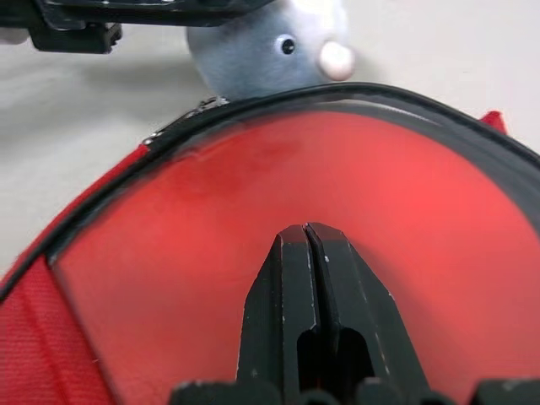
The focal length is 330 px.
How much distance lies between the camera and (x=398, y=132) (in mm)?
136

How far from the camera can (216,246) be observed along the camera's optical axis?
0.360 ft

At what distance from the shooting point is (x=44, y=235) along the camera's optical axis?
0.355ft

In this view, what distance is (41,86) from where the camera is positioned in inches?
7.58

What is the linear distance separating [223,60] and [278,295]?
0.106m

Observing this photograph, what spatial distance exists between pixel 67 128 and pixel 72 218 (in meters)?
0.083

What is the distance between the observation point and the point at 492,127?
12.8 cm

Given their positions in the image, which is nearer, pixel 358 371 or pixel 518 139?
pixel 358 371

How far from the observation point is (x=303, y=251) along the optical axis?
0.078 m

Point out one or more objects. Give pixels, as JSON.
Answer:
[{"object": "table tennis paddle", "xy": [253, 253]}]

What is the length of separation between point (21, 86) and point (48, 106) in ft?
0.096

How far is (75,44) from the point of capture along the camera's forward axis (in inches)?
5.17

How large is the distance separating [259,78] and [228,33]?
0.070 ft

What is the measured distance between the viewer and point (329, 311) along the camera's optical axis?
0.064 metres

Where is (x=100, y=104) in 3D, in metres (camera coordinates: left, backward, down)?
(0.090, -0.181, -0.054)

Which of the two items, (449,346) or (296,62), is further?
(296,62)

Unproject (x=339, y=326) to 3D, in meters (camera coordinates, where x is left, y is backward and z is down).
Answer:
(-0.013, -0.061, 0.023)

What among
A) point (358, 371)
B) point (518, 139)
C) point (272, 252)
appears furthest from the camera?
point (518, 139)
